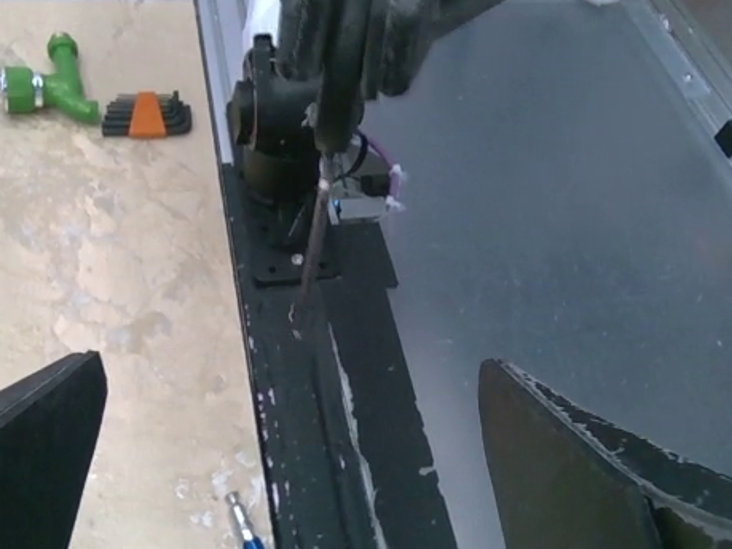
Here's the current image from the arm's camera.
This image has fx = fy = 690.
Input: 100 cm: is the point at (608, 259) farther than that from the camera? True or false?
Output: false
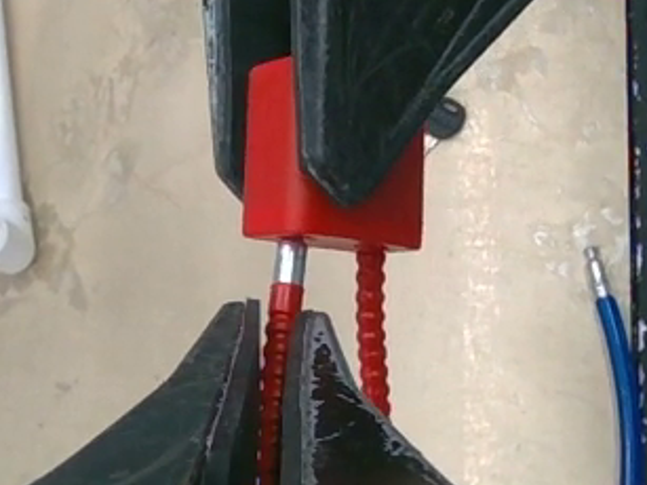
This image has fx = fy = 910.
Input: 110 cm: is the point at (555, 89) farther than that from the camera? True or false?
Output: false
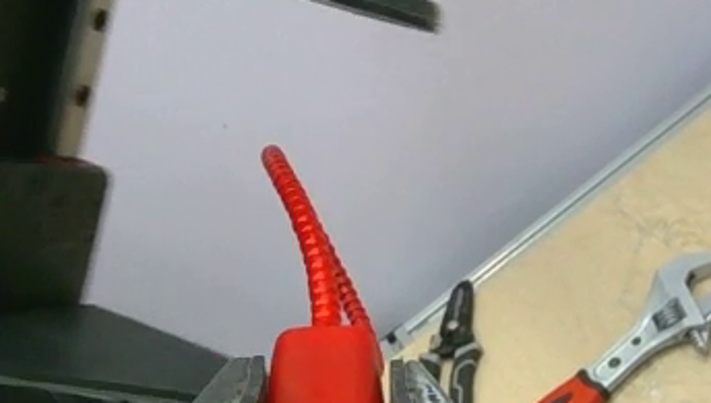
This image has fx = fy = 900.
Input: 140 cm: is the point at (410, 36) farther than that from the camera? True or false?
Output: false
